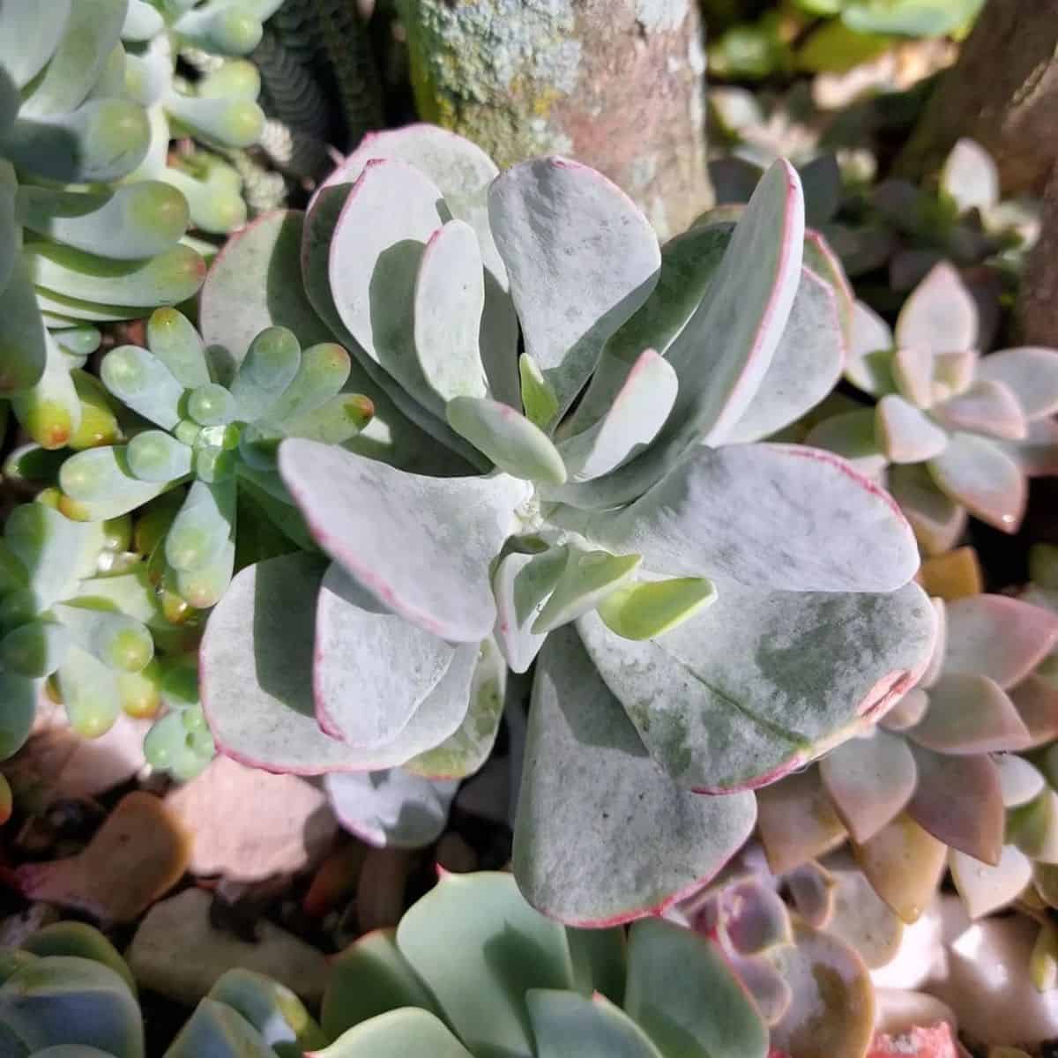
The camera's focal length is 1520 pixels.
From the lens, the pink-tinged succulent leaf seen at (763, 677) is about forty-one centimetres away.
The 3D distance between the spot at (616, 730) and the pink-tinged succulent leaf seen at (763, 677) comes to five centimetres.
In the real scene, the spot at (786, 731) and the spot at (730, 693) are separated by two centimetres, point to point.
The estimated depth of the spot at (616, 730) from the camera is forty-four centimetres.
The spot at (730, 693) lies at roughly forty-two centimetres from the camera.
